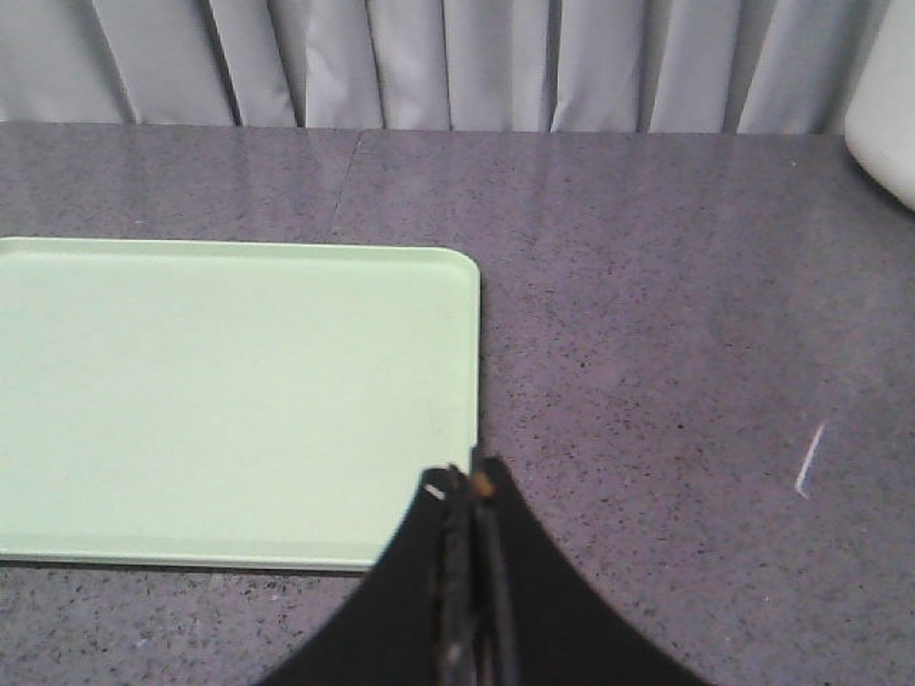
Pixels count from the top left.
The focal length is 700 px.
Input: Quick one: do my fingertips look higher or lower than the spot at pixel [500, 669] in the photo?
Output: In the photo, the fingertips appear higher than the spot at pixel [500, 669].
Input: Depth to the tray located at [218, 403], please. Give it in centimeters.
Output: The camera is 40.3 centimetres from the tray.
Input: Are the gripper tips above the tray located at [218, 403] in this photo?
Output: No.
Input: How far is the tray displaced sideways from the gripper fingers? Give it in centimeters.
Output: I'd say 13.9 centimetres to the left.
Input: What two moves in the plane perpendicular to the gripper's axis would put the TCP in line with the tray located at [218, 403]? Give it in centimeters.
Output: Move 13.9 centimetres to the left and 11.2 centimetres down.
